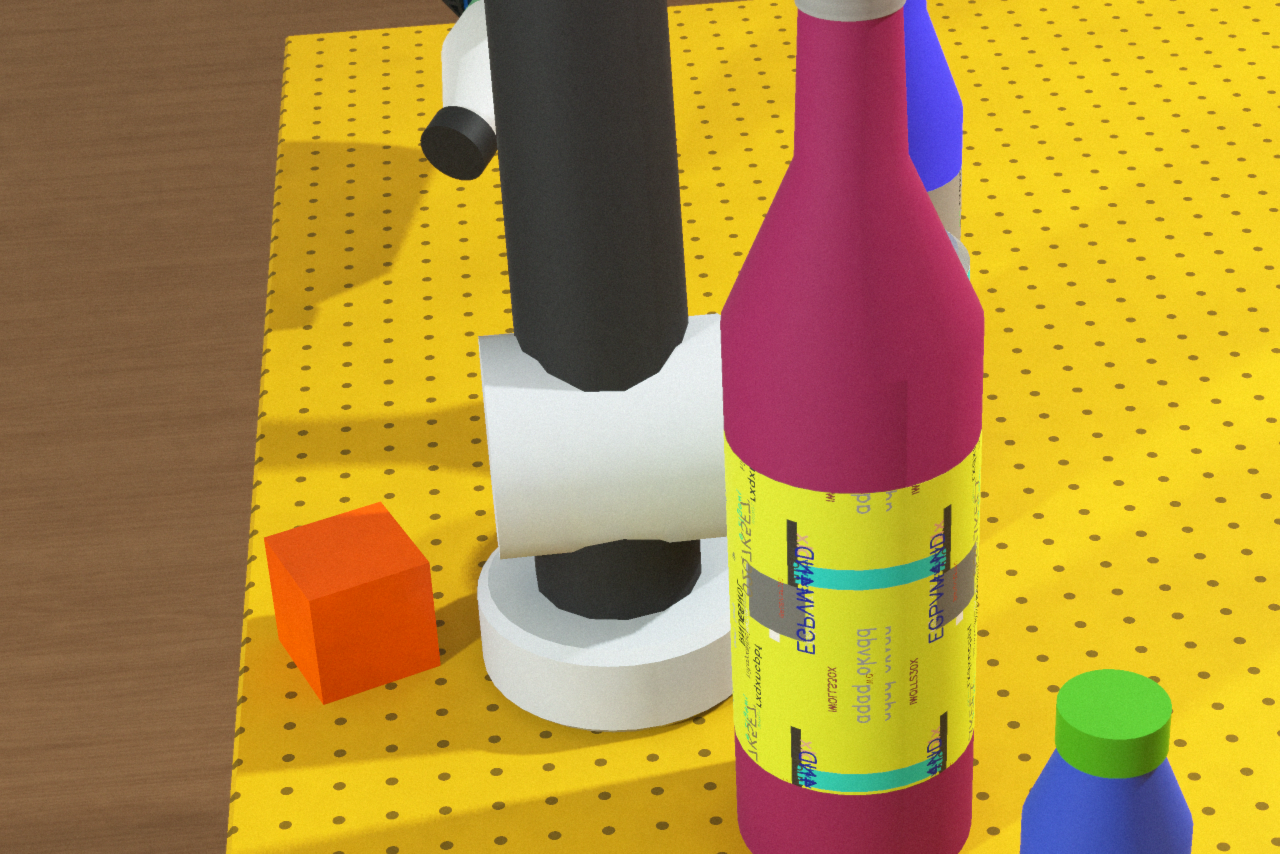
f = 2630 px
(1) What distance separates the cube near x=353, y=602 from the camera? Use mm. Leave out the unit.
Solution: 903
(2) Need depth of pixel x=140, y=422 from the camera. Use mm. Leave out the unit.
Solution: 2851
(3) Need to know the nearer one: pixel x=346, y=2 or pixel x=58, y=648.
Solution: pixel x=58, y=648
